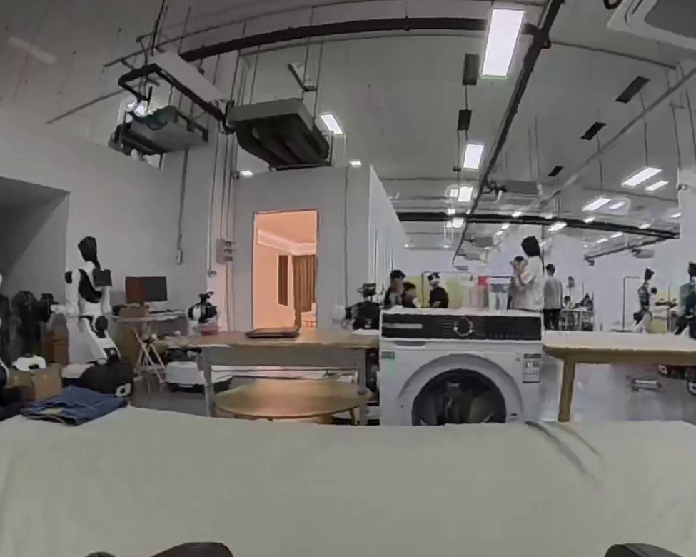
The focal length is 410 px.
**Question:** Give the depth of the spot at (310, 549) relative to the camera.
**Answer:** 1.4ft.

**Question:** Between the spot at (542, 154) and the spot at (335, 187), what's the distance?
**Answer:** 15.1ft.

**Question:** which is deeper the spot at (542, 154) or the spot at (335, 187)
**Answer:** The spot at (542, 154).

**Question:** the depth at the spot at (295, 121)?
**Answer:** 17.5ft.

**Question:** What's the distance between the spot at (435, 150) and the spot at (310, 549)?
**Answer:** 28.0ft.

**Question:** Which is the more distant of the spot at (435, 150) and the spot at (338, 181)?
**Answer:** The spot at (435, 150).

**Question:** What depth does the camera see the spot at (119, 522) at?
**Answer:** 1.5ft.

